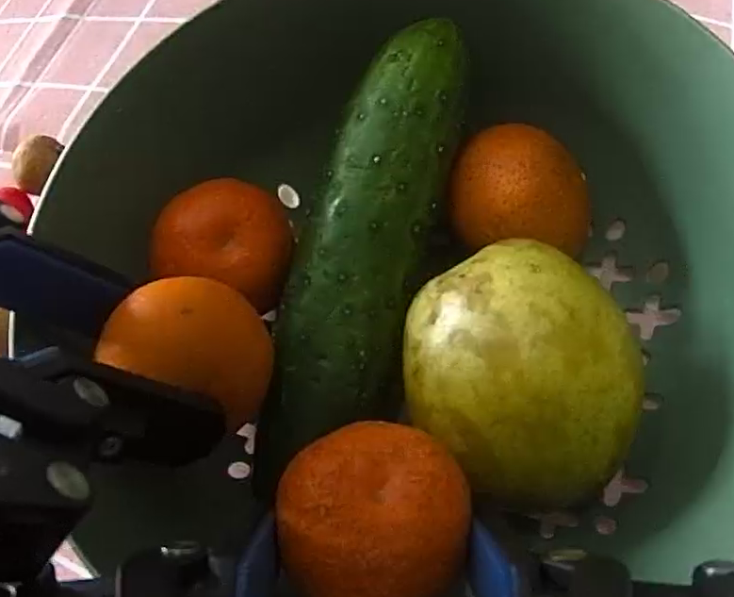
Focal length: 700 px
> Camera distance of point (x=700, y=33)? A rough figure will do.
155 mm.
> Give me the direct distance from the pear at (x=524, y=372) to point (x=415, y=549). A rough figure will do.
50 mm.
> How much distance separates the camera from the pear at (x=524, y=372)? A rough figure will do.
151 mm.
